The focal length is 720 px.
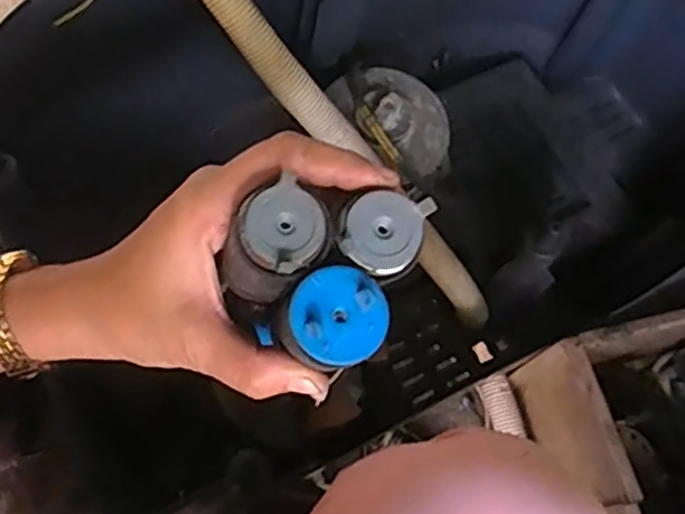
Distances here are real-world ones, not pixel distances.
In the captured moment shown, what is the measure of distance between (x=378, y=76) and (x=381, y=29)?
0.11 meters

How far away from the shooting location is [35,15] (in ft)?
1.79

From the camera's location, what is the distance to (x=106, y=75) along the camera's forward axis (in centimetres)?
59.9

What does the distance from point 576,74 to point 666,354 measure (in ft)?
1.21

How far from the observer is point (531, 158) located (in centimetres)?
89.3

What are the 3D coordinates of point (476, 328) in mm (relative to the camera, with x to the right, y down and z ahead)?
(142, 77, 798)

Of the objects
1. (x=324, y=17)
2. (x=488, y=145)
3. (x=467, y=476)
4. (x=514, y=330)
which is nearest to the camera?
(x=467, y=476)

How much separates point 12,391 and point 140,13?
371mm

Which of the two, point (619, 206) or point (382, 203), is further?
point (619, 206)

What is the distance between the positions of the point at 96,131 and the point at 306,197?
432 mm

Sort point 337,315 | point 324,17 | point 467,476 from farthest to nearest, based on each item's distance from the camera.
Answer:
point 324,17, point 467,476, point 337,315

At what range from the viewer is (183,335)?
0.898ft

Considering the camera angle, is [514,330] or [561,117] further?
[561,117]

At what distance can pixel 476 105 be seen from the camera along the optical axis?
0.91 metres

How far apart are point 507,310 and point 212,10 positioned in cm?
45.3

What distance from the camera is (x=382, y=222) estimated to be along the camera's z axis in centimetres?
25.4

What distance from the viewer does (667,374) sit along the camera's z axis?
0.84 meters

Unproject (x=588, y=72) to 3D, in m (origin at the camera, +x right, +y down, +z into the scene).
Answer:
(0.310, -0.236, 0.962)

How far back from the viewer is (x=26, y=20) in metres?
0.55

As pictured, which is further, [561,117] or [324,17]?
[561,117]

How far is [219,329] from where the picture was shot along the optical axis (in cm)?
27.4

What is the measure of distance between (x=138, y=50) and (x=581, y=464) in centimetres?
55.7

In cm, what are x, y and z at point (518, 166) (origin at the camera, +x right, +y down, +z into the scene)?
(20.5, -10.7, 88.0)
